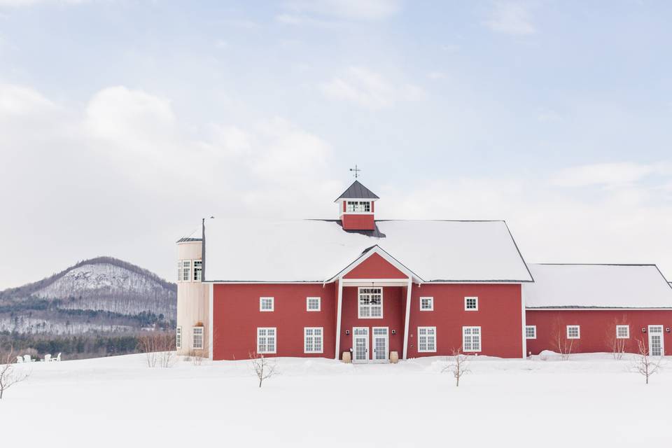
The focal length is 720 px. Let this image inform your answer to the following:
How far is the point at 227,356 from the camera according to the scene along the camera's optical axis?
126 feet

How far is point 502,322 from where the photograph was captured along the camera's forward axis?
40.5 meters

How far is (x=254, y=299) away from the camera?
39.0 m

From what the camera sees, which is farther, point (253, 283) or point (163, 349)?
point (163, 349)

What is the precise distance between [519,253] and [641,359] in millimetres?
8878

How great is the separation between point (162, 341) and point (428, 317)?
52.0 feet

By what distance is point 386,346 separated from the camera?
130 feet

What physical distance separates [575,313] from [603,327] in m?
1.86

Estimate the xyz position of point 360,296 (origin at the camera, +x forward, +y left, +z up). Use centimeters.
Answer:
(3978, -136, -398)

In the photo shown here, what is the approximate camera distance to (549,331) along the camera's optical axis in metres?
42.8

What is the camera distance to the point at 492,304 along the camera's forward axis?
134 feet

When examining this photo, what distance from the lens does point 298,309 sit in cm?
3928

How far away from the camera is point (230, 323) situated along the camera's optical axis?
3850cm

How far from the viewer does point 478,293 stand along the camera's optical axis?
134 feet

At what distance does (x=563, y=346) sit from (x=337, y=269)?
1430cm

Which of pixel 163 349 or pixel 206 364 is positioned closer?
pixel 206 364

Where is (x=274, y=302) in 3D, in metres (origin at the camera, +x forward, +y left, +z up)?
(39.12, 3.35, -4.25)

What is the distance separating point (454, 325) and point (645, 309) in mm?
12234

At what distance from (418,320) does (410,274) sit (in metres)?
3.55

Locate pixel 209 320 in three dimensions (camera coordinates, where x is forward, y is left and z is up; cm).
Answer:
(3841, 670, -510)
